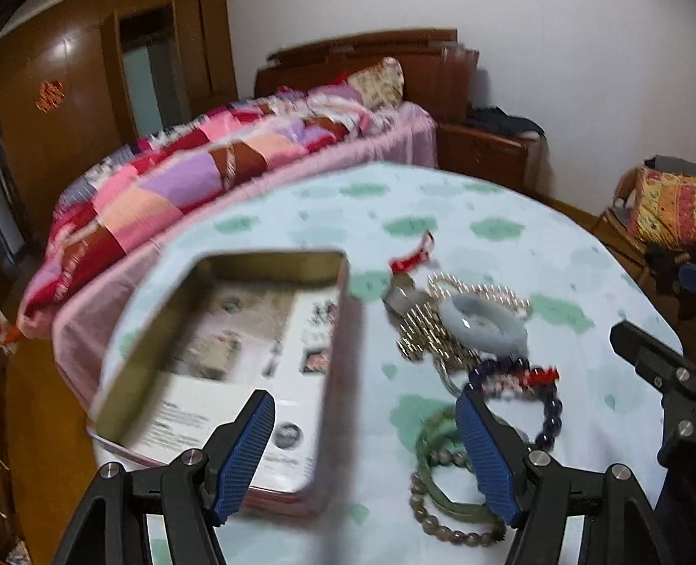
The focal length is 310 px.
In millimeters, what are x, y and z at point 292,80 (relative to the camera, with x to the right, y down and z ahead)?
(-478, -1689, 2136)

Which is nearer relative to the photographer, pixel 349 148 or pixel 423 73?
pixel 349 148

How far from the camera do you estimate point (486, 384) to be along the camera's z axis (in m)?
0.188

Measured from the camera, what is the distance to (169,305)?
0.230 meters

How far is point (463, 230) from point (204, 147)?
3.423 feet

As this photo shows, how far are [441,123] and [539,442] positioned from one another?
1.751 metres

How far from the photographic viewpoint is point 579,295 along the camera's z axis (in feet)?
0.806

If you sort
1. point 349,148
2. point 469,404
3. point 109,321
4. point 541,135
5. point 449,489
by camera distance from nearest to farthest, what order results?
point 469,404
point 449,489
point 109,321
point 349,148
point 541,135

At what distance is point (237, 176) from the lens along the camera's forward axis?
0.926 meters

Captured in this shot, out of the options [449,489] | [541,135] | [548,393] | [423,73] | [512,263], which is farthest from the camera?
[423,73]

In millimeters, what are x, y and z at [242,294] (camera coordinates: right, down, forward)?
(-103, 11, 290)

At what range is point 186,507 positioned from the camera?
5.0 cm

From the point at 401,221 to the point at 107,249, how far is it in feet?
2.537

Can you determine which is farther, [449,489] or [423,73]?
[423,73]

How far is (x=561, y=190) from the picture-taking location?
4.931 feet

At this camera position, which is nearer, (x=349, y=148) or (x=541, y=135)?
(x=349, y=148)

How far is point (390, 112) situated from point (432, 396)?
5.463ft

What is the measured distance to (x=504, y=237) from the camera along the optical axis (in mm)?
333

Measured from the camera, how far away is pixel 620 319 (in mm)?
211

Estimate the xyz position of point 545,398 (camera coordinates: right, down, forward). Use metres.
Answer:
(0.138, 0.078, 0.173)

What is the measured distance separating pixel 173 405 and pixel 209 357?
5.2cm

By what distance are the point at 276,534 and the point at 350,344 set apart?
14.9cm

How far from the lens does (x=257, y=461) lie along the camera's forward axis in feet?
0.289
